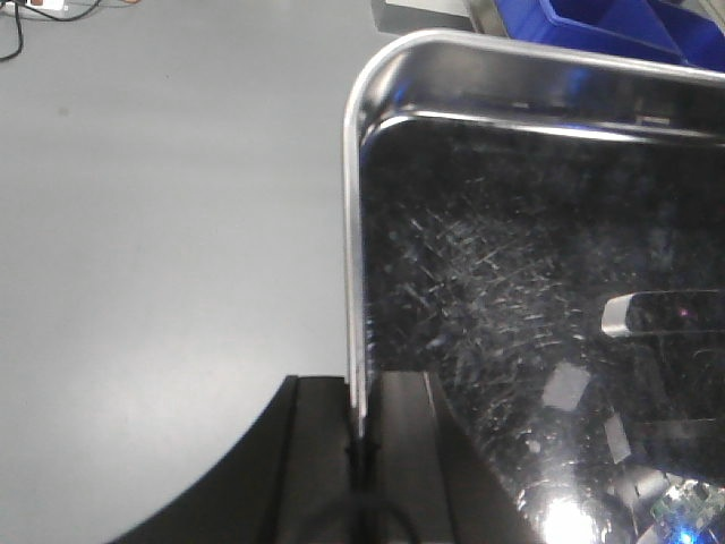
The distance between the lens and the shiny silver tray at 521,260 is 17 cm.
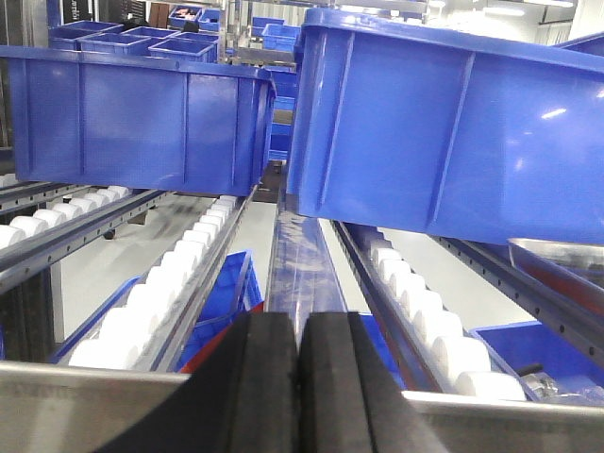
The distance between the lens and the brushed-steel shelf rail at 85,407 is 16 cm.
